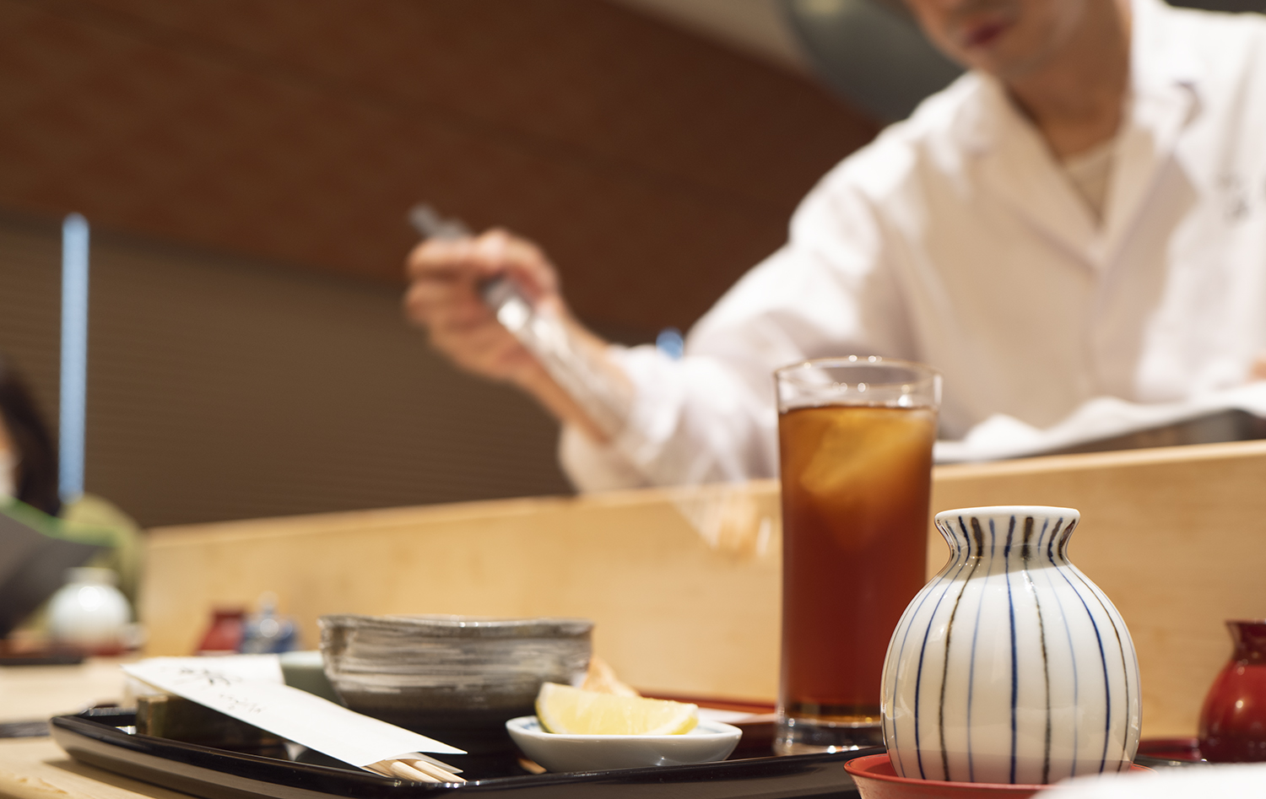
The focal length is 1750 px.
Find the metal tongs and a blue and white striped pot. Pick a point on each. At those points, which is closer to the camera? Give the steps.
Metal tongs: at (541, 334), depth ≈ 142.5 cm
Blue and white striped pot: at (1010, 660), depth ≈ 57.3 cm
Comparison: 57.3 < 142.5
Closer: blue and white striped pot
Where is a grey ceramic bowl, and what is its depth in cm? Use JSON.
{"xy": [451, 669], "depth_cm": 73.1}
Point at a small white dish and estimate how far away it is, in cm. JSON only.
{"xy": [622, 746], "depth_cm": 64.9}
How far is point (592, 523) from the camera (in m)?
1.154
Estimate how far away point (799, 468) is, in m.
0.781
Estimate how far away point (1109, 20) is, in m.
1.479
